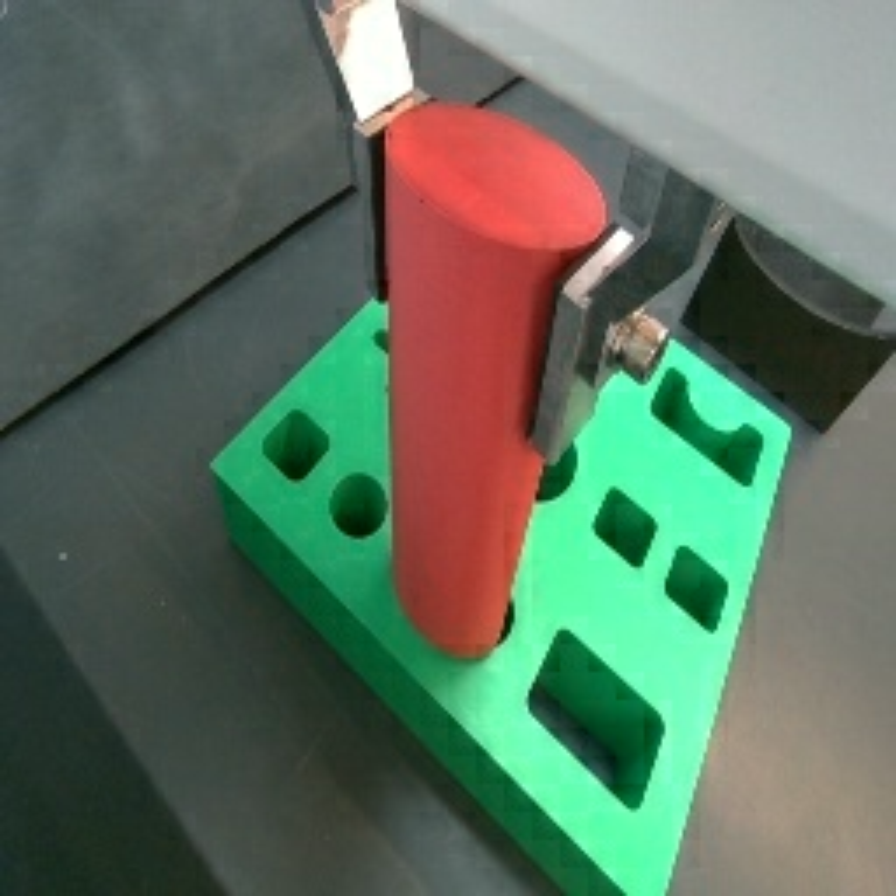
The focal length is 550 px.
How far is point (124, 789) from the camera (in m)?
0.233
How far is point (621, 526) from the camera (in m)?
0.292
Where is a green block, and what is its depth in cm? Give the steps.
Pixel: (586, 733)
Edges: (397, 712), (733, 390)
Span in the image = √((733 − 397)² + (712 − 390)²) = 465 px
Actual span ≈ 24.0 cm
Distance = focal length × actual span ÷ span in the image = 550 × 24.0 ÷ 465 = 28.4 cm
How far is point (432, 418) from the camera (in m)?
0.143
